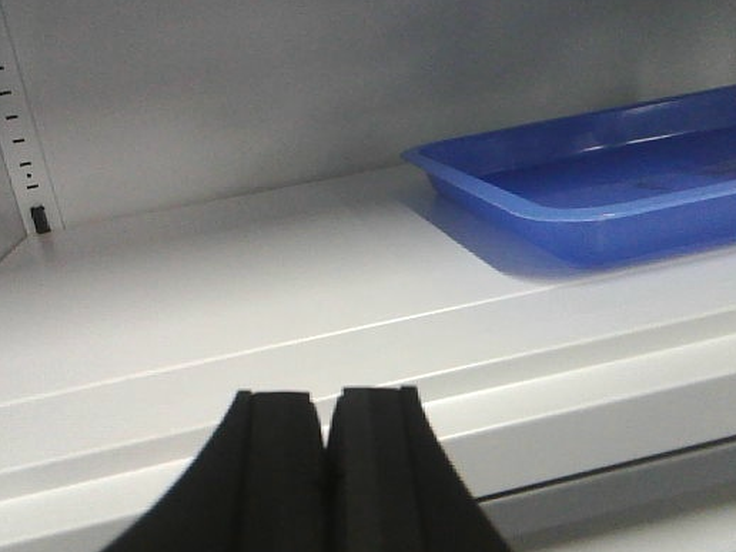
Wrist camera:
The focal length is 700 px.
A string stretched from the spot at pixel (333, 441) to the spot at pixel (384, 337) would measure nineteen centimetres.
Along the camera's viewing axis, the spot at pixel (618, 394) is twenty-four centimetres out.
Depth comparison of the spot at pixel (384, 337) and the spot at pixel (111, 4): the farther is the spot at pixel (111, 4).
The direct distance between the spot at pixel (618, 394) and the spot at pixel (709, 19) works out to fifty-seven centimetres.
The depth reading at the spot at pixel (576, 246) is thirty-one centimetres.
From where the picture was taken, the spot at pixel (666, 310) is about twenty-seven centimetres away.
